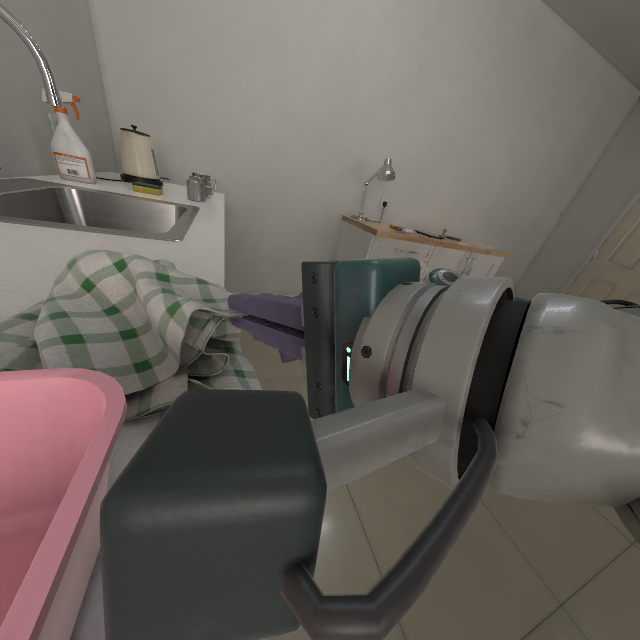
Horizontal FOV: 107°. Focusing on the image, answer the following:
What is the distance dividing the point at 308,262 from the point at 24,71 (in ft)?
4.744

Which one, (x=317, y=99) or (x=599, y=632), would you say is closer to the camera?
(x=599, y=632)

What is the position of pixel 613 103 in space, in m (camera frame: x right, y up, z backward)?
(3.013, 2.223, -2.404)

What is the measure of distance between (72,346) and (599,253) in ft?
14.236

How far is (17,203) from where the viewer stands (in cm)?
60.9

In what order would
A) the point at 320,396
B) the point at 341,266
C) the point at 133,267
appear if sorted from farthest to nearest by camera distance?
the point at 133,267 > the point at 320,396 > the point at 341,266

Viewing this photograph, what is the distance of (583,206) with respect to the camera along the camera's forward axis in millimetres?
2839

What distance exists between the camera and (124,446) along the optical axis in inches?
6.01

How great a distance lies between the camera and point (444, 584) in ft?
2.648

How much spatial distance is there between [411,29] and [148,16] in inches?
63.41

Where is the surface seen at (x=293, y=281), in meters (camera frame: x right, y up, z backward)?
(-0.259, 0.377, -2.292)

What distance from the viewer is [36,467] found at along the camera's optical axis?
108 mm

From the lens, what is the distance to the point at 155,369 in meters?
0.188

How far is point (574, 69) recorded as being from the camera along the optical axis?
6.863ft

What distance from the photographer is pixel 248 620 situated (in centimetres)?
2.8

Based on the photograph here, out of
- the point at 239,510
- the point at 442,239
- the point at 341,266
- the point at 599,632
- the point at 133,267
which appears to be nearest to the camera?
the point at 239,510

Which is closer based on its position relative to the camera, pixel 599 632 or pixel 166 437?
pixel 166 437

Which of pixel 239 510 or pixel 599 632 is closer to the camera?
pixel 239 510

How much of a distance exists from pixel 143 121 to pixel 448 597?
2677 mm

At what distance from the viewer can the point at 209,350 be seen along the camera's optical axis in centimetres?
20.2

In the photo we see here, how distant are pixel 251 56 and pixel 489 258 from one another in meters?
2.362

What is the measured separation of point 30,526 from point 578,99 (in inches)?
159.66

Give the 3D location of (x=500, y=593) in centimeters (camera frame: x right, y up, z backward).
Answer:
(63.0, -95.4, -81.7)
